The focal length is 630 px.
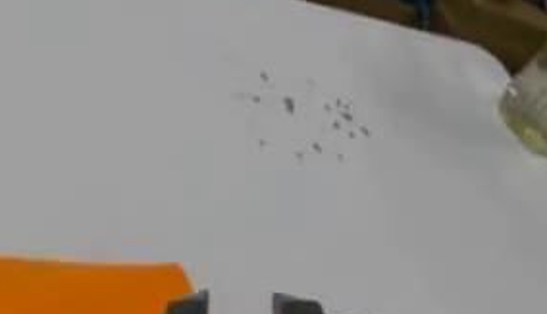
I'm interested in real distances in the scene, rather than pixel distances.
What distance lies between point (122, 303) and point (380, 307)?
0.17 metres

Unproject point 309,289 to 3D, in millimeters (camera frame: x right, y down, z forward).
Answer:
(20, 79, 381)

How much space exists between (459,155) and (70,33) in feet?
1.14

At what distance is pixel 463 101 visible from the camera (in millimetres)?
643

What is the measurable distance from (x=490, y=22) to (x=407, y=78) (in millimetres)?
1535

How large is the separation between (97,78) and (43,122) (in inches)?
2.36

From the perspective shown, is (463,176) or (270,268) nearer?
(270,268)

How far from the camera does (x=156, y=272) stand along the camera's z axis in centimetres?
33.0

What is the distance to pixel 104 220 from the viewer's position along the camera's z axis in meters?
0.34

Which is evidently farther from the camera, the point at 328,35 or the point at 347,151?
the point at 328,35

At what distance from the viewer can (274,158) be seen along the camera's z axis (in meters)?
0.45

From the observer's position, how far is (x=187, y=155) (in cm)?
40.5

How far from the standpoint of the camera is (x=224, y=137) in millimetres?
433

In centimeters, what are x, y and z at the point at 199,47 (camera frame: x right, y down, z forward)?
(-5.8, -8.5, 48.8)

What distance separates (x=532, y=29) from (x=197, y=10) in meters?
1.77

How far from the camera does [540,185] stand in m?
0.60

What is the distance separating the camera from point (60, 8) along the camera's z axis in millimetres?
437

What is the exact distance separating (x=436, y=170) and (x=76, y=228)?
12.51 inches

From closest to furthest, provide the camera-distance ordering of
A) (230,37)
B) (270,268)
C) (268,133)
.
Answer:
(270,268) < (268,133) < (230,37)

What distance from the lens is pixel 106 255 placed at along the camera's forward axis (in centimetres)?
32.6

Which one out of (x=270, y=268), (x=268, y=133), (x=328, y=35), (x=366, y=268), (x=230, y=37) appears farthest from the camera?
(x=328, y=35)

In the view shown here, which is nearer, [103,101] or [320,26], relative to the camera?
[103,101]

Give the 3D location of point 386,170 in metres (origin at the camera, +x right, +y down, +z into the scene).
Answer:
(0.086, 0.010, 0.502)
